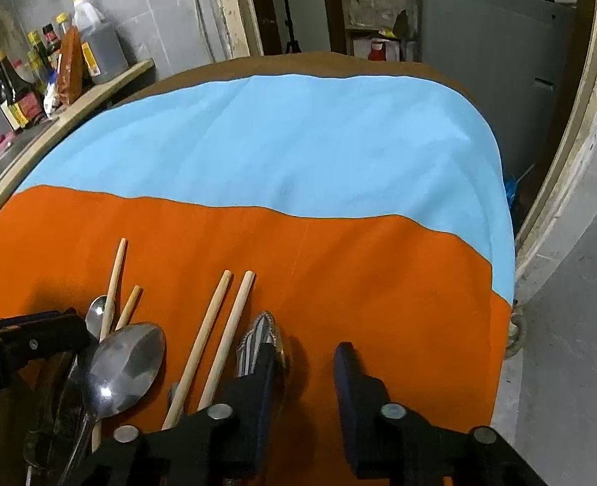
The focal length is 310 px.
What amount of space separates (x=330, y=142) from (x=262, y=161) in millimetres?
45

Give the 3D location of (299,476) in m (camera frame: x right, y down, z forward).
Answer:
(0.000, 0.087, 0.092)

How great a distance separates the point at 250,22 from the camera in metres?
0.512

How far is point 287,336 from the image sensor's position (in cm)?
12.8

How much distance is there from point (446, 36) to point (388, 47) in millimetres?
712

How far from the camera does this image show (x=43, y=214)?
21.6 cm

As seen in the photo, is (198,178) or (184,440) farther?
(198,178)

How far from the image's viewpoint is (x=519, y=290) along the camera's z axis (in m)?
0.784

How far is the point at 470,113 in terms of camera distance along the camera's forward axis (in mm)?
201

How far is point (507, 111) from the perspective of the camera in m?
0.742

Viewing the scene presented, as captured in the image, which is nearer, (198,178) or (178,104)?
(198,178)

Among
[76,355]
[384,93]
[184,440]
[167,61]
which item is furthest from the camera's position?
[167,61]

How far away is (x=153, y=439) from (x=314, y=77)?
27.2cm

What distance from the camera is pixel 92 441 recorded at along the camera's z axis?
0.098m

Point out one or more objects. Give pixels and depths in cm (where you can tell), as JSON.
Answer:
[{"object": "large spoon", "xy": [129, 368], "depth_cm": 11.8}, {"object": "patterned spoon", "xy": [259, 338]}, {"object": "parallel chopsticks", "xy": [230, 333], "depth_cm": 13.0}]

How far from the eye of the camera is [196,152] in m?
0.216

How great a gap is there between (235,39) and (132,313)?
1.949 ft

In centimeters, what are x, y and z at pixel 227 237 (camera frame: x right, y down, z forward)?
(-3.8, -0.3, 16.5)
